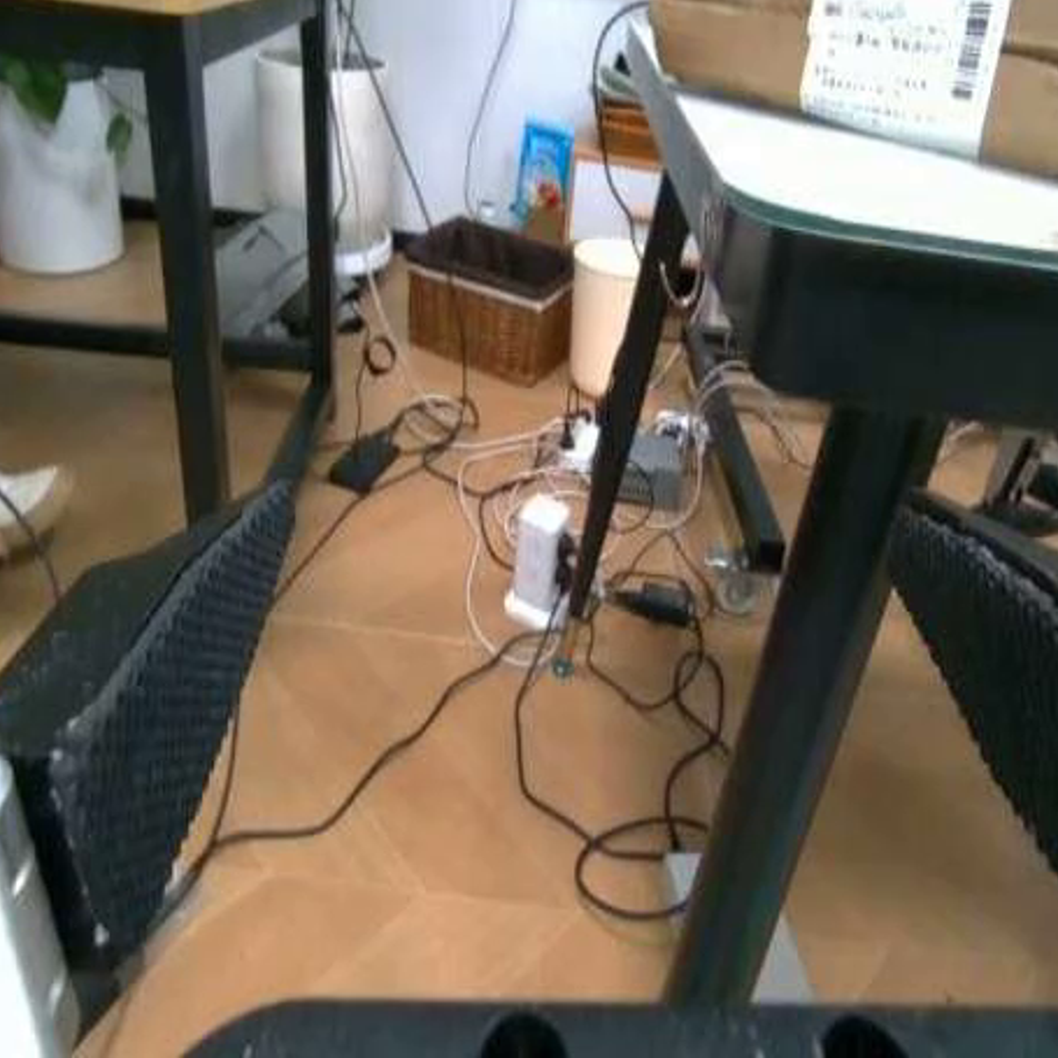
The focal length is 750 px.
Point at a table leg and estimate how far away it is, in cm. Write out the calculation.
Location: (794, 666)
Edges: (752, 698), (846, 725)
Span in pixels = √((846 − 752)² + (725 − 698)²) = 98 px
Real span ≈ 4.6 cm
Distance = focal length × real span ÷ span in pixels = 750 × 4.6 ÷ 98 = 35.2 cm
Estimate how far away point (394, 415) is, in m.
1.794
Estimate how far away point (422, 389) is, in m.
1.918
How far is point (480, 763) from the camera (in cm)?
109.2
